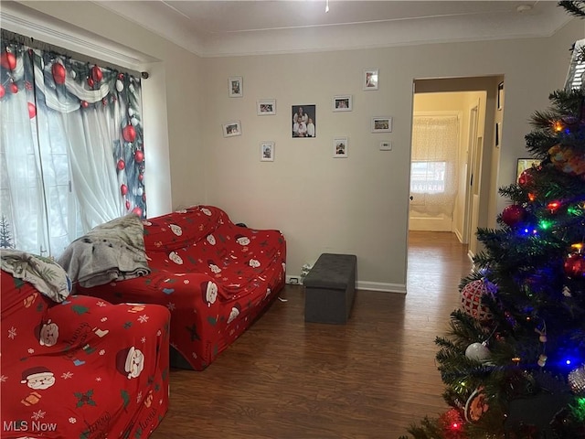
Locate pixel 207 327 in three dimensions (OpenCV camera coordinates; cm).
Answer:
(-54, 68, 256)

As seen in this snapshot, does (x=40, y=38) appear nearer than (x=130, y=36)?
Yes

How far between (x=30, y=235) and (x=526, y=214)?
2.72 m

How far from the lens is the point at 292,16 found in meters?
3.51

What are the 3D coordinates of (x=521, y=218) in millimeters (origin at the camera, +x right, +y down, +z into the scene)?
(751, -4, 1330)

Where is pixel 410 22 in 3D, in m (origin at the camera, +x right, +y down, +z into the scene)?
(1.06, -1.76, 3.62)

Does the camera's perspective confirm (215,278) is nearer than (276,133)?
Yes

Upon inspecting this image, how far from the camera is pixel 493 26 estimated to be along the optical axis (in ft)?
11.7

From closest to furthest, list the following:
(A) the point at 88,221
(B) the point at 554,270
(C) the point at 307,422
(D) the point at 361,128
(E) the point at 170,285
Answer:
(B) the point at 554,270
(C) the point at 307,422
(E) the point at 170,285
(A) the point at 88,221
(D) the point at 361,128

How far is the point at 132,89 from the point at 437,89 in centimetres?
332

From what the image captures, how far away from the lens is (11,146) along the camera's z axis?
2410 mm

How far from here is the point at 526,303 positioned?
1.22m

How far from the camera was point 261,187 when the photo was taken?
4320mm

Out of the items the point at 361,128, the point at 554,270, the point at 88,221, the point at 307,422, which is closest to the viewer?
the point at 554,270

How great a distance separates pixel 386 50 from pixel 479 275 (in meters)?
2.91

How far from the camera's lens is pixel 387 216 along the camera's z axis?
4039 mm

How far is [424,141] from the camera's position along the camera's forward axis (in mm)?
7258

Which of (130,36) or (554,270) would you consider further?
(130,36)

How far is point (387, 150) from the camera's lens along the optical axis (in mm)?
3939

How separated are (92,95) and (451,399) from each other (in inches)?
119

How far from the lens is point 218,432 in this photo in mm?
2051

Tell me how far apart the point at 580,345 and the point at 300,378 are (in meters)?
1.72

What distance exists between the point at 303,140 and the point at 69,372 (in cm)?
298
